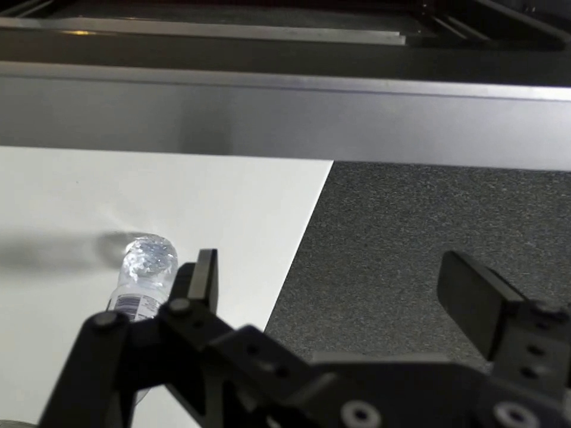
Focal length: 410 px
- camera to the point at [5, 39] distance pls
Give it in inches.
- 4.2 inches
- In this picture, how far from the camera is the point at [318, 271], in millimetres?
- 1923 millimetres
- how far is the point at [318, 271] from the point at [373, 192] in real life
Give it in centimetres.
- 48.3 centimetres
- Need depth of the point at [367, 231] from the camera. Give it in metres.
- 1.781 metres
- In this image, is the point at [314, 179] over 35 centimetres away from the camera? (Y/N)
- Y
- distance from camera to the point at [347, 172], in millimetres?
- 1583 millimetres
